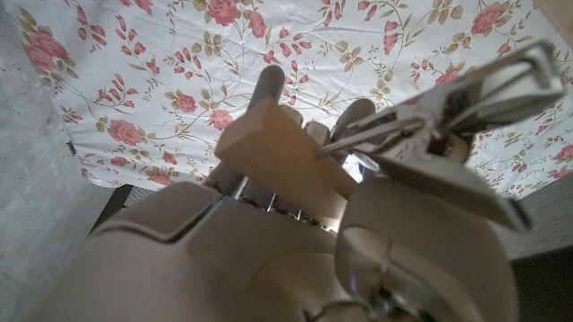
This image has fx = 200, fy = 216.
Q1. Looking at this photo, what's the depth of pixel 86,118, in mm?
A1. 539 mm.

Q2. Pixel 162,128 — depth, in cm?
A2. 55.7 cm.

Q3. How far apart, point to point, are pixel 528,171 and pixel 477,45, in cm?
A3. 59.5 cm.

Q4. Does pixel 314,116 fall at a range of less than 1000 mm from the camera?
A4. Yes.

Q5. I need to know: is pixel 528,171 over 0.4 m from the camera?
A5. Yes.

